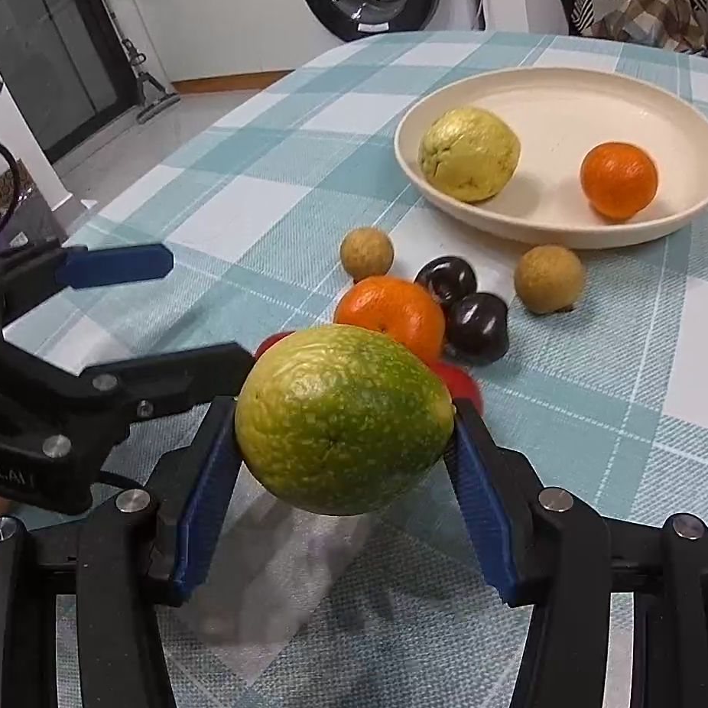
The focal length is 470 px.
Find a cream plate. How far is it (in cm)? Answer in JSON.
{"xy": [664, 111], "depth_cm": 23.5}
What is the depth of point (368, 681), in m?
0.103
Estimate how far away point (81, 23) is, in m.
1.773
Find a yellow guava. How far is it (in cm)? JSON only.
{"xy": [467, 153], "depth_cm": 20.7}
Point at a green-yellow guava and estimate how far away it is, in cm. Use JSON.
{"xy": [342, 428], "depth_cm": 9.2}
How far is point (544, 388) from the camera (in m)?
0.158
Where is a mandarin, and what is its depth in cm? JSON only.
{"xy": [618, 180], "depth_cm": 18.2}
